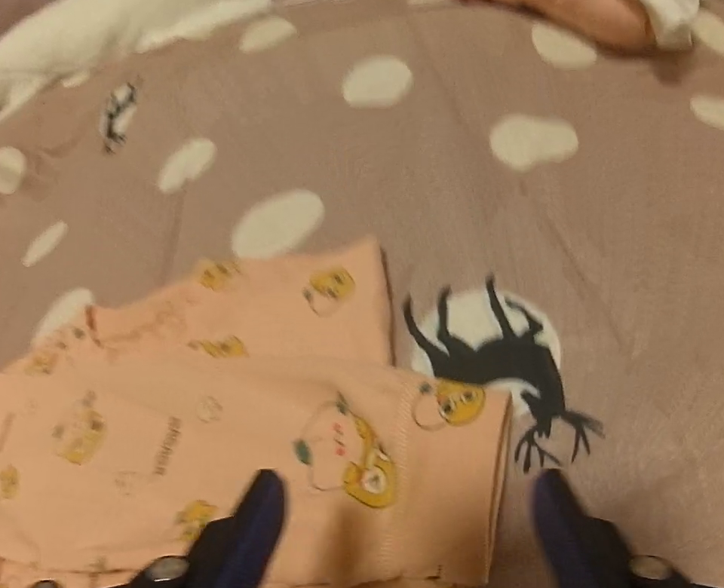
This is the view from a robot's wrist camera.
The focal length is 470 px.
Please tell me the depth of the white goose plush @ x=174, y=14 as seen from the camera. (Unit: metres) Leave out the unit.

0.617

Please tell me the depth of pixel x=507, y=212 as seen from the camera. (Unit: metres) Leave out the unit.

0.266

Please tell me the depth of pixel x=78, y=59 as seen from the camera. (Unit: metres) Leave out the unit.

0.565

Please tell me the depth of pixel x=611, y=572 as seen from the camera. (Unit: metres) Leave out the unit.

0.063

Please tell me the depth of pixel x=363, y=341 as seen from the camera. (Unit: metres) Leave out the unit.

0.215

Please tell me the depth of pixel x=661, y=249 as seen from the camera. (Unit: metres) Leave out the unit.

0.219

